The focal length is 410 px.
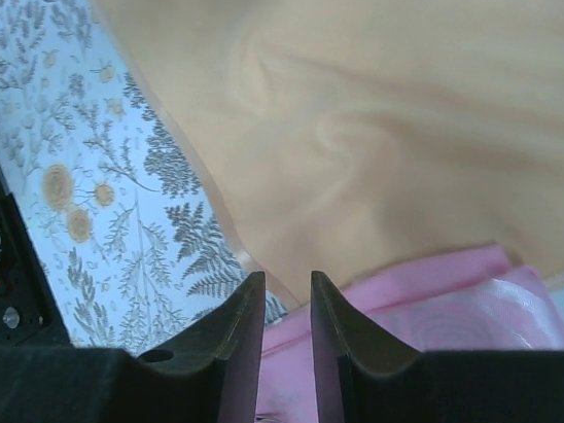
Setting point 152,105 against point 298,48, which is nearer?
point 298,48

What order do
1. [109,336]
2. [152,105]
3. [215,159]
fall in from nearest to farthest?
[215,159], [152,105], [109,336]

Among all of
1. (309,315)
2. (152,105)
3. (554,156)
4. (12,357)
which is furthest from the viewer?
(152,105)

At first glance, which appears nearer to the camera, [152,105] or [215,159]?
[215,159]

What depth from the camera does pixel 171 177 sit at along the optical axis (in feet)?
0.96

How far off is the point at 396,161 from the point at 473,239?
2.30 inches

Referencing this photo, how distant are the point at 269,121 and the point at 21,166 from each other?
0.25 m

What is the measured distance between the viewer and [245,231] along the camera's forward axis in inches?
10.52

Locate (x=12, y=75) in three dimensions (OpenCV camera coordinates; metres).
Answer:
(-0.242, -0.122, 0.370)

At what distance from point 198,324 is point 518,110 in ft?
0.62

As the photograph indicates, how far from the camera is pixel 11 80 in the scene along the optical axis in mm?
371

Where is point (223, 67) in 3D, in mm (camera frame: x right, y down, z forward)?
(-38, -96, 273)

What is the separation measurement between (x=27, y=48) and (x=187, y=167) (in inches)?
8.07

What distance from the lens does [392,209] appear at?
0.23m

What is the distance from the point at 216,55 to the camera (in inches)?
10.84

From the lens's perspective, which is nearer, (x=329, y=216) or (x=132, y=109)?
(x=329, y=216)

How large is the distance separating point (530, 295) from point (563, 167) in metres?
0.07

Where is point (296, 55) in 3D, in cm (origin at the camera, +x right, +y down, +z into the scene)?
(0.9, -9.5, 25.0)

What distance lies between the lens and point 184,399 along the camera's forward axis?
0.05 metres

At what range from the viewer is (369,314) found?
21.9 centimetres

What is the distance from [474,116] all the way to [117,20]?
26.6 cm

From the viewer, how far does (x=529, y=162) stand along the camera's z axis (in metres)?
0.20

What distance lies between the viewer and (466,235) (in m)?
0.21
